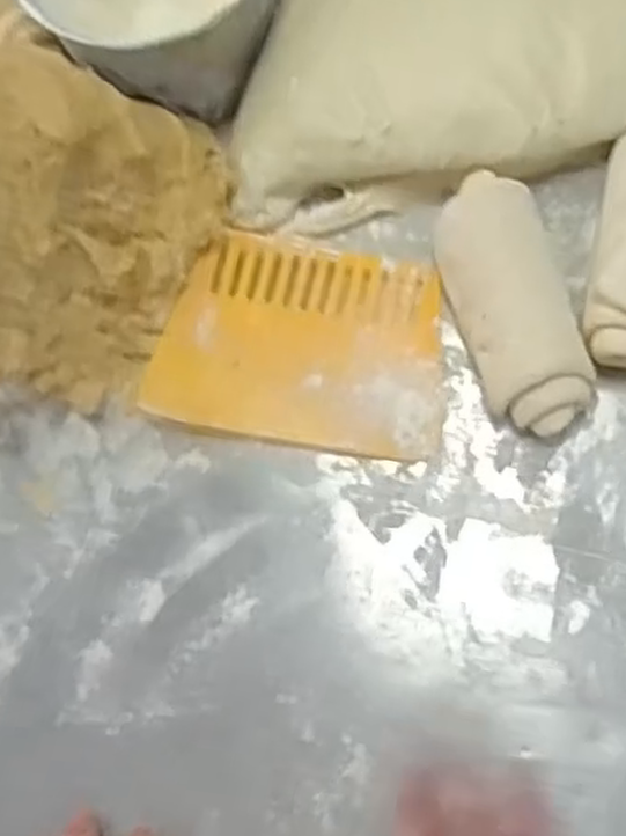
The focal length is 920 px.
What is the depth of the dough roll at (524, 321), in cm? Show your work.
Opposite edges: (466, 178), (560, 435)
Real span: about 15.5 cm
Span in the image = sqrt((560 - 466)^2 + (435 - 178)^2) = 274 px
Depth = focal length * real span / span in the image = 920 * 15.5 / 274 = 52.0 cm
